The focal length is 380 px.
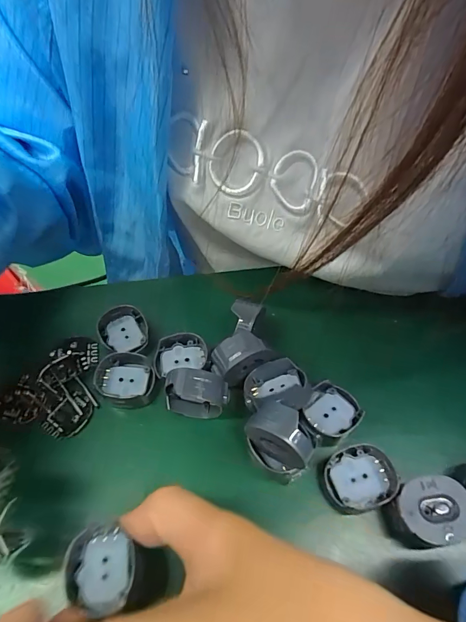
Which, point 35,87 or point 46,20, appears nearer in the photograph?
point 46,20

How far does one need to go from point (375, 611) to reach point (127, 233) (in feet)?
0.80

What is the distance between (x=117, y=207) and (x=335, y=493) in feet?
0.67

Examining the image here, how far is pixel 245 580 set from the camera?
0.09m

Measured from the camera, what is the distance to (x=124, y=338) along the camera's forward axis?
0.20 metres

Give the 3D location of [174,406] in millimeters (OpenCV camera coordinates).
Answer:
(-28, 46, 175)

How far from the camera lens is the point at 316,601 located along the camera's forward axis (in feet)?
0.26

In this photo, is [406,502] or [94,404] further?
[94,404]

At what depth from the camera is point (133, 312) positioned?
0.673 ft

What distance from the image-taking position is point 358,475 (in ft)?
0.51

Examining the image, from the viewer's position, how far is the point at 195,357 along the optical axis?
19.0 centimetres

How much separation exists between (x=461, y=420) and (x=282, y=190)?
0.14 meters

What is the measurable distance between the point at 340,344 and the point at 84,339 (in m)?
0.14

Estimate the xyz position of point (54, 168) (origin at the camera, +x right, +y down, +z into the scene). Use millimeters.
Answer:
(-110, -86, 243)

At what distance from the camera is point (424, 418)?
17.9 cm

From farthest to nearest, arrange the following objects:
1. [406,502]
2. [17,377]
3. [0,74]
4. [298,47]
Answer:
[0,74] → [17,377] → [298,47] → [406,502]

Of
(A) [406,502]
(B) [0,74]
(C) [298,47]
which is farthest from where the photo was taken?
(B) [0,74]

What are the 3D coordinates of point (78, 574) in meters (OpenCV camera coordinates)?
(-0.056, 0.094, 0.124)

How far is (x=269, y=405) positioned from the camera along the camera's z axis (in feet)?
0.50

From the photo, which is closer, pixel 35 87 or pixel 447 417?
pixel 447 417

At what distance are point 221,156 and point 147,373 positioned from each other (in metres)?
0.11

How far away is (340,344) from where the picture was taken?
204 millimetres

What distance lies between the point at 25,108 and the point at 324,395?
0.24 meters
